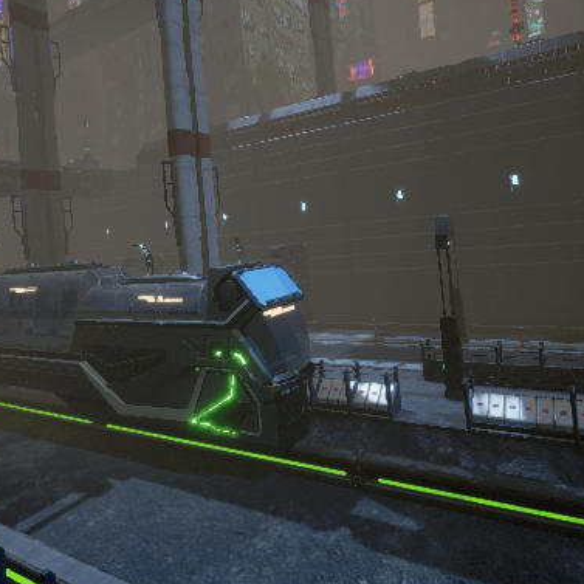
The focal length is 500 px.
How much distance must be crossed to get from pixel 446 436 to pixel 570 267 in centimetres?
1524

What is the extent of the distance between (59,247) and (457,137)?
22.2 meters

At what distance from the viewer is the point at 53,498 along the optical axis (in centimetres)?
1357

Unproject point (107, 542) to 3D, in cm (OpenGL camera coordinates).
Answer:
(-423, -557, -1154)

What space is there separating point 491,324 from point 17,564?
78.7 feet

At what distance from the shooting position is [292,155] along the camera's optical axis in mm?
31132

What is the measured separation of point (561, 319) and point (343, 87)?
50.0 m

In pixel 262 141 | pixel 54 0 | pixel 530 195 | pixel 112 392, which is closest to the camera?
pixel 112 392

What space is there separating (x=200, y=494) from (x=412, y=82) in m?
24.1

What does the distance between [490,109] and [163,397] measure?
21793mm

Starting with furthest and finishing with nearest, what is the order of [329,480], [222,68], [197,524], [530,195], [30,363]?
[222,68], [530,195], [30,363], [329,480], [197,524]

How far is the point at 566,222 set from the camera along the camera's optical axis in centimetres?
2537

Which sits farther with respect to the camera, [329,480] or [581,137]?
[581,137]

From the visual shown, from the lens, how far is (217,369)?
1426 cm

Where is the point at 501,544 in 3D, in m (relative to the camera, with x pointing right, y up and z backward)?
(4.03, -4.90, -11.34)

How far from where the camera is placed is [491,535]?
1165cm

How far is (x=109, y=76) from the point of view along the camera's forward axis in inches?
1983

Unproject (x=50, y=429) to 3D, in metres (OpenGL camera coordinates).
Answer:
(-9.26, -5.17, -18.62)

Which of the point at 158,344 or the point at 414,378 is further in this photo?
the point at 414,378

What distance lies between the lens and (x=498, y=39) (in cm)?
7694

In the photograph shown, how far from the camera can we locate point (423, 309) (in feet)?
95.8

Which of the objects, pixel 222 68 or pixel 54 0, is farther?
pixel 54 0

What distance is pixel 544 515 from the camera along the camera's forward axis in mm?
11930
